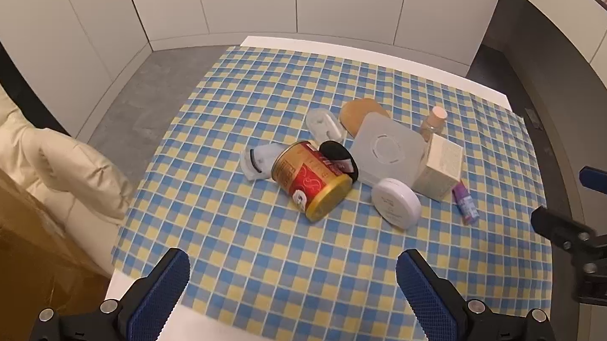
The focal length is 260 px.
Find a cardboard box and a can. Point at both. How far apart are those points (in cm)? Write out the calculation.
Cardboard box: at (440, 169), depth ≈ 23.3 cm
Can: at (316, 186), depth ≈ 22.8 cm
Gap in the image plane ≈ 13.1 cm
Depth gap = 23.3 - 22.8 = 0.5 cm
Straight-line distance = sqrt(gap in the image plane^2 + depth gap^2) = sqrt(13.1^2 + 0.5^2) = 13.1 cm
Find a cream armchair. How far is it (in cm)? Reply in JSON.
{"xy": [87, 193], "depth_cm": 27.3}
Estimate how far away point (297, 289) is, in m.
0.23
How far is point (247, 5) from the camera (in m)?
0.99
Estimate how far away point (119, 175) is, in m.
0.28
